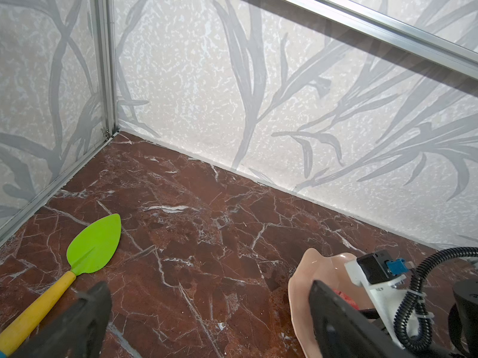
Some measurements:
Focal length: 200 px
1. Horizontal alignment with the green-bladed toy trowel at (91, 249) requires moving which way, left or right?
A. left
B. right
A.
2. How much further along its pointing direction must the tool tip go to reach the level of the green-bladed toy trowel at (91, 249)?
A. 196 mm
B. 847 mm
C. 94 mm
D. 407 mm
A.
